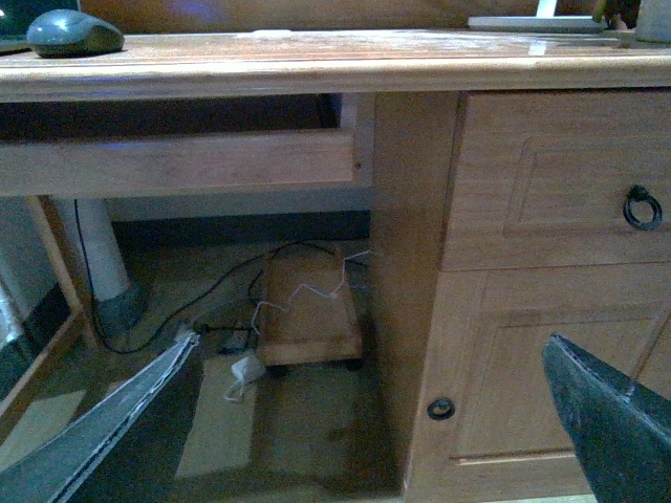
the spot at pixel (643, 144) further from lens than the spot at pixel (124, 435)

yes

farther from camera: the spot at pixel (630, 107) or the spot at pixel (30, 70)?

the spot at pixel (630, 107)

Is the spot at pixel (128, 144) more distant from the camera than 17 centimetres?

yes

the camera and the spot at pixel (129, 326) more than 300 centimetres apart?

no

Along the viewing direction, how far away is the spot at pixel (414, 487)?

roughly 70 centimetres

